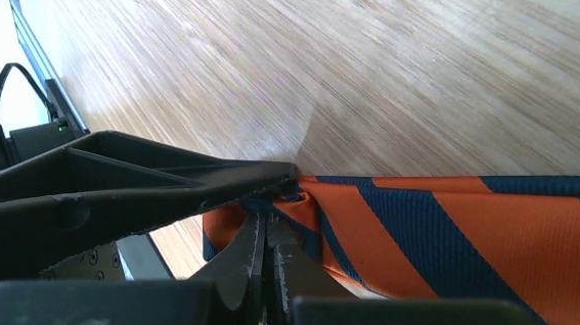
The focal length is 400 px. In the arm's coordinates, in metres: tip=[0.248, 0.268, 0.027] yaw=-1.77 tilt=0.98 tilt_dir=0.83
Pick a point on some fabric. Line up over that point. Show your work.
Fabric: at (515, 239)
Where the gripper would land: (270, 219)
Gap right in the picture ≈ 0.076 m
Gap up in the picture ≈ 0.027 m, after correcting for the viewing angle (in raw pixels, the point is below the landing spot)
Picture right, in the arm's axes = (cos(yaw), sin(yaw)) = (cos(-1.77), sin(-1.77)) = (-0.198, -0.980)
Picture up, in the arm's axes = (-sin(yaw), cos(yaw)) = (0.980, -0.198)
Move = gap right * picture right + gap up * picture up = 0.076 * (-0.198, -0.980) + 0.027 * (0.980, -0.198) = (0.011, -0.080) m
Target = tip + move = (0.248, 0.268) + (0.011, -0.080) = (0.259, 0.188) m
Distance to move = sqrt(0.011^2 + (-0.080)^2) = 0.081 m
Lined up before the move (within 0.02 m)? 0.081 >= 0.02, so no
